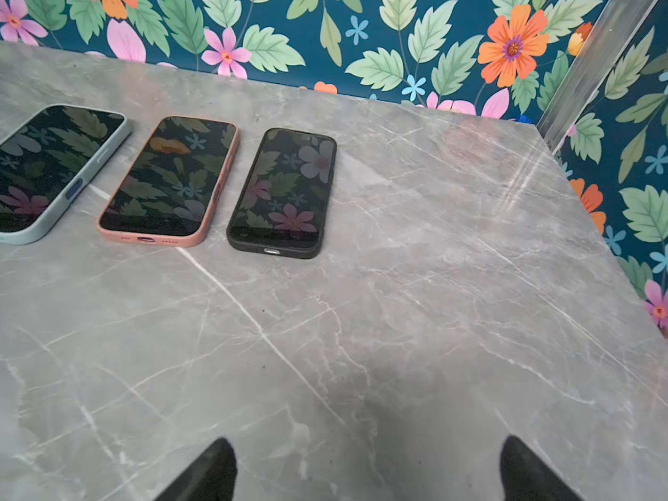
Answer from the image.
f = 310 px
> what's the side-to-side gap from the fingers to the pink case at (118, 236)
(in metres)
Looks like 0.171 m to the left.
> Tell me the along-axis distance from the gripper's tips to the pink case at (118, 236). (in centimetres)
Approx. 15.1 cm.
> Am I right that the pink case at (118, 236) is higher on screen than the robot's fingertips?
Yes.
